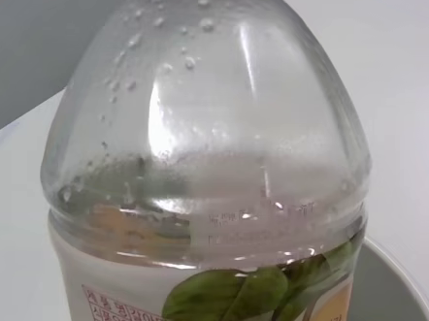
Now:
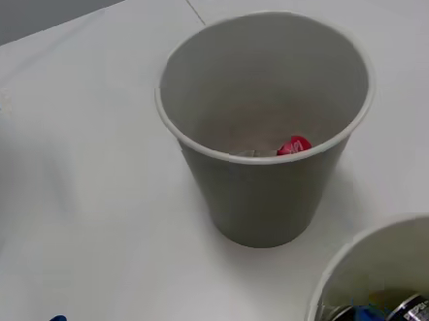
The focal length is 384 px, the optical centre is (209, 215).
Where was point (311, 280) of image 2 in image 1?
out of view
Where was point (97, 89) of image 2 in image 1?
[25, 247]
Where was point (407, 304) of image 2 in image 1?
out of view
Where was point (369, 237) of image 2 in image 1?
out of view
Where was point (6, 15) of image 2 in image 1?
out of view
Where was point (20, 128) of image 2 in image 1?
out of view
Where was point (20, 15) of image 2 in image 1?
out of view
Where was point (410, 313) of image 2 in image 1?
out of view
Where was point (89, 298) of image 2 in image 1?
out of view
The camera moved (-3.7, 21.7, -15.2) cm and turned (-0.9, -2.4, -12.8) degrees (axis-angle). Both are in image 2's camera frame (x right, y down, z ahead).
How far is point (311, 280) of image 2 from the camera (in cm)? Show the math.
Same point in image 1: out of view, so can't triangulate
Depth ~ 48.6 cm
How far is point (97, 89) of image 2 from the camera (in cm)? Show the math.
Same point in image 1: (25, 247)
Lens distortion: small
Corrected for the turn = (25, 247) rotated by (0.9, 2.4, 12.8) degrees = (43, 201)
Disparity in y = 201 - 89 = 112 px
Pixels from centre = 201 - 215 = -14 px
Depth = (focal length * move down - pixels from centre * move ahead) / disparity = (384 * 21.7 - (-14) * (-15.2)) / 112 = (8332.8 - 212.8) / 112 = 8120 / 112 = 72.5 cm
